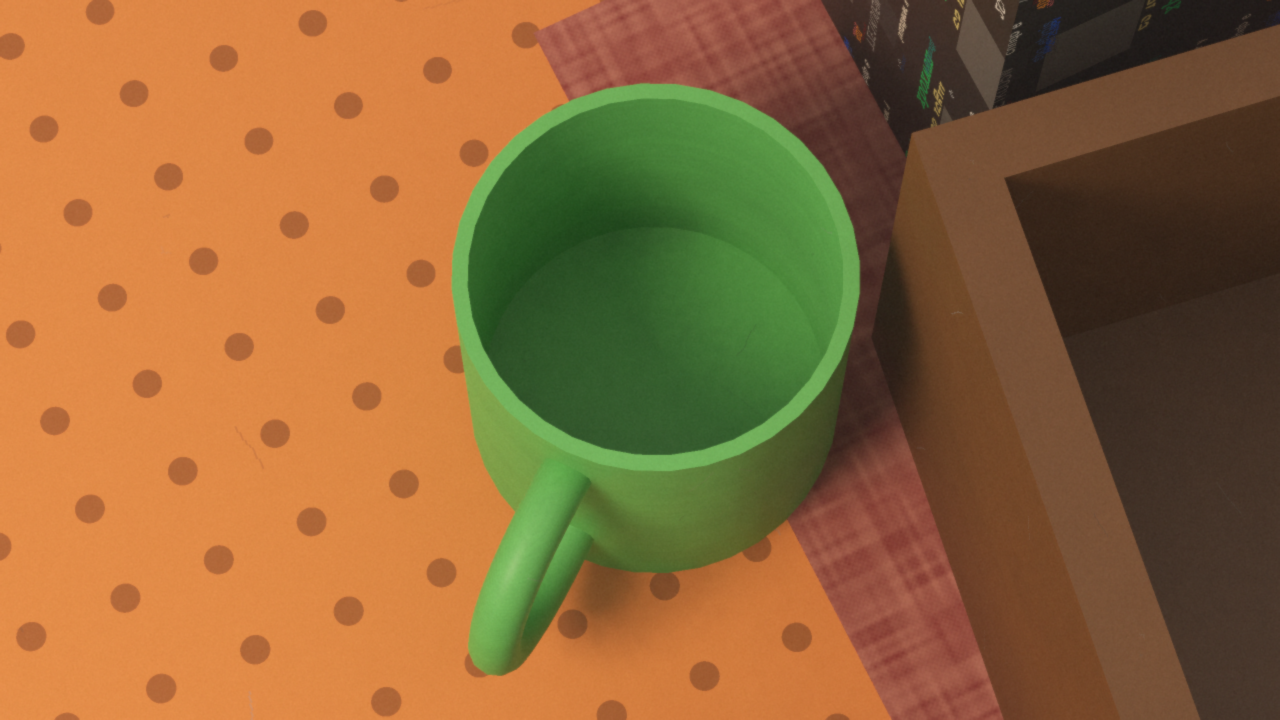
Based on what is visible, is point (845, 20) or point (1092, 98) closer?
point (1092, 98)

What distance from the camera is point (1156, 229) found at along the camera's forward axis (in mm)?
711

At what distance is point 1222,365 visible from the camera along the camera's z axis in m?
0.76

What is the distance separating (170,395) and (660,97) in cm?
13.2

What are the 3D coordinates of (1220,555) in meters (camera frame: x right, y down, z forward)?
(0.117, 0.039, 0.752)

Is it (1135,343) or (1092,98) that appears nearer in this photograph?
(1092,98)

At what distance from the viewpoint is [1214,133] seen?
2.181 ft

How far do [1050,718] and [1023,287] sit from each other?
0.09m

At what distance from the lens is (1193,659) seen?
74.5 cm

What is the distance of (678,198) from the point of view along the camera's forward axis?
29.65 inches

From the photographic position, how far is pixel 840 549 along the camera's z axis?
29.73 inches

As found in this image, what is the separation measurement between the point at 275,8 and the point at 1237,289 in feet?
0.69

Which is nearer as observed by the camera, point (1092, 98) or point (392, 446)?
point (1092, 98)

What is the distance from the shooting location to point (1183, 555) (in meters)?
0.75

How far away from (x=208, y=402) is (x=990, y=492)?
17.4cm

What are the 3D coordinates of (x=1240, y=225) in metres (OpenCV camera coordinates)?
(0.117, -0.026, 0.726)

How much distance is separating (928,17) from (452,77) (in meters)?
0.12

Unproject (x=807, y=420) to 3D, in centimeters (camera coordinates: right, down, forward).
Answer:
(3.1, 1.1, 69.4)

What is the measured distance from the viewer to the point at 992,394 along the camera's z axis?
651 mm

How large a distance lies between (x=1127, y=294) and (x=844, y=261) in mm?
83

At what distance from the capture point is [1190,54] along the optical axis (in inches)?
25.90
